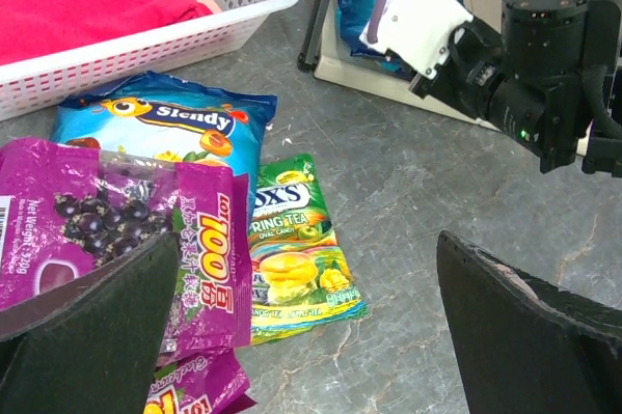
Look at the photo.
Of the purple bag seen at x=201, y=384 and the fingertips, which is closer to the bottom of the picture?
the purple bag seen at x=201, y=384
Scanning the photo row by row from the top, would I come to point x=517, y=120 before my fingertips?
yes
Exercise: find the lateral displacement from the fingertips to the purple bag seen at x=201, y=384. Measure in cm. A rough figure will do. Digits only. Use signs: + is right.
-7
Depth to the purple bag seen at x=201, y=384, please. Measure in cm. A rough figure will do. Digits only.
31
